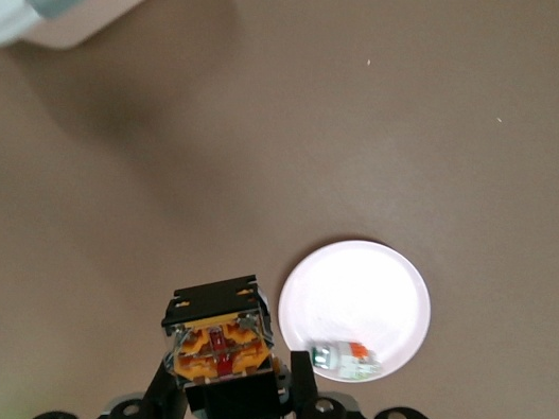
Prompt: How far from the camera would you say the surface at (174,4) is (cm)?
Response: 47.3 centimeters

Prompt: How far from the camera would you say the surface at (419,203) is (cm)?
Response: 50.4 centimeters

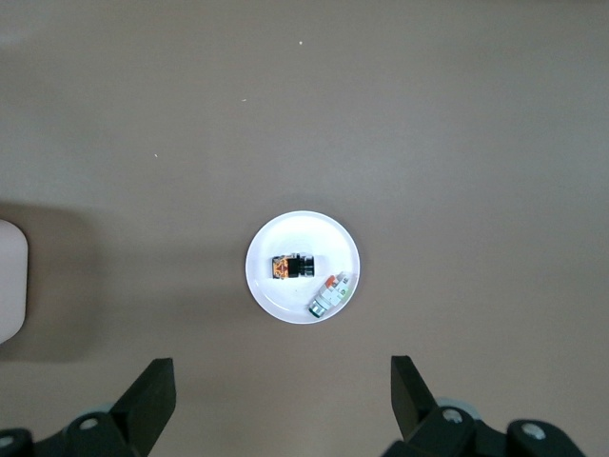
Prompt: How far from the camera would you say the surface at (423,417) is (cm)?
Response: 11.1 centimeters

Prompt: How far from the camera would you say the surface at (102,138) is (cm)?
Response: 58.7 centimeters

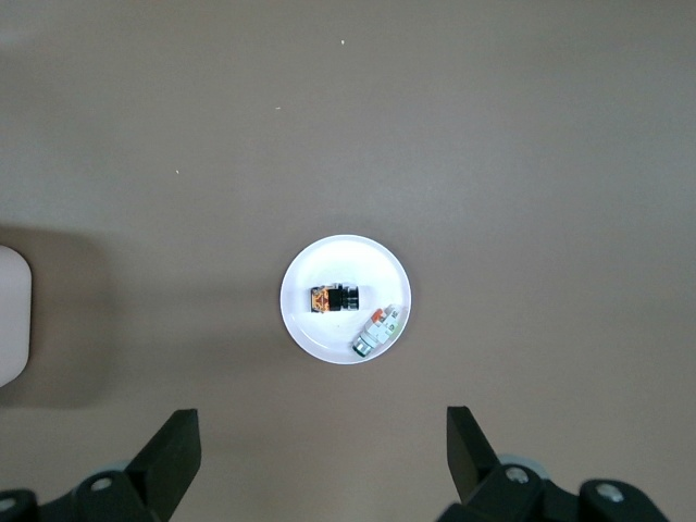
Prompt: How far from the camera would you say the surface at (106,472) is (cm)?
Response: 10.9 centimeters

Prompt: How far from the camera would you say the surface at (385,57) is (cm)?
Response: 59.0 centimeters

